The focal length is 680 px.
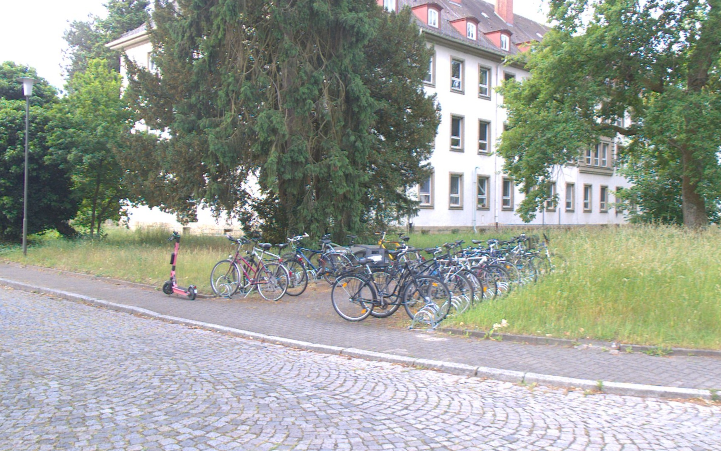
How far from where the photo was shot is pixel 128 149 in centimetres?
2060

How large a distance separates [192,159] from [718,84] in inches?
921

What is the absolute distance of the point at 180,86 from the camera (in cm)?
1942

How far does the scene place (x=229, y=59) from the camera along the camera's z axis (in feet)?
63.0

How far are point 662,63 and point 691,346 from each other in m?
24.3

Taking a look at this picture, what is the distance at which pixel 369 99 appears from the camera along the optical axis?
76.2 feet

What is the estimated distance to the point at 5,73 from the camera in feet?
83.1

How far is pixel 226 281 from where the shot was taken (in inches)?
521

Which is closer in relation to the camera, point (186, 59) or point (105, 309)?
point (105, 309)

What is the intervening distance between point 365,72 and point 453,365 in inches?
625

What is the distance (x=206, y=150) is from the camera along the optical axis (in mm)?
18595

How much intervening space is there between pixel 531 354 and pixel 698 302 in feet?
9.25

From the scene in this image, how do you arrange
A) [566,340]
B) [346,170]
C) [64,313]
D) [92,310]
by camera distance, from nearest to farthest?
[566,340]
[64,313]
[92,310]
[346,170]

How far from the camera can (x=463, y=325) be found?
9.43m

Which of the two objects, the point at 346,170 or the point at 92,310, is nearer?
the point at 92,310

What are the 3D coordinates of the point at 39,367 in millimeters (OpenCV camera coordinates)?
(-3314, 1389, 7051)

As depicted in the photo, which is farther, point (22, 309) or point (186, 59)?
point (186, 59)

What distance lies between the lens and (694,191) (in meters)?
27.9

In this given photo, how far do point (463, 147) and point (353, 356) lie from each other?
36212mm

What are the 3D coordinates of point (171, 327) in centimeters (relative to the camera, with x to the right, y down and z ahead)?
(-285, 147, 1030)

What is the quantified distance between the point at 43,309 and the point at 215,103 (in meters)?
8.59

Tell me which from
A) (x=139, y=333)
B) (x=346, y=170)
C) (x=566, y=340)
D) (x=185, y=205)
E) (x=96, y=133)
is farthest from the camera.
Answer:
(x=96, y=133)

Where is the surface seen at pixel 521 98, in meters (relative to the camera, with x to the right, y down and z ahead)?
(7.22, -5.43, 30.30)
